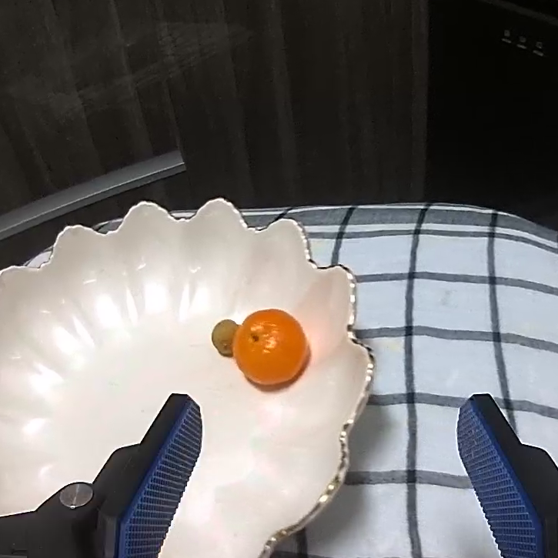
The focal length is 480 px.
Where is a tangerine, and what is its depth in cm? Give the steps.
Position in the image: (268, 345)
Edges: (252, 312), (287, 382)
Span in the image = sqrt((287 - 252)^2 + (382 - 312)^2) = 78 px
Real span: about 4.6 cm
Distance from the camera = focal length * real span / span in the image = 480 * 4.6 / 78 = 28.3 cm
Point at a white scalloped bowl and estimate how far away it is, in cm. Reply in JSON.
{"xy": [85, 341], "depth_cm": 32.1}
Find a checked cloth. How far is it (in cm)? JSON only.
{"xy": [469, 299], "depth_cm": 33.6}
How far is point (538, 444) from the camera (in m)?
0.245
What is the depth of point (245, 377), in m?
0.299
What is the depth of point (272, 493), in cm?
23.2
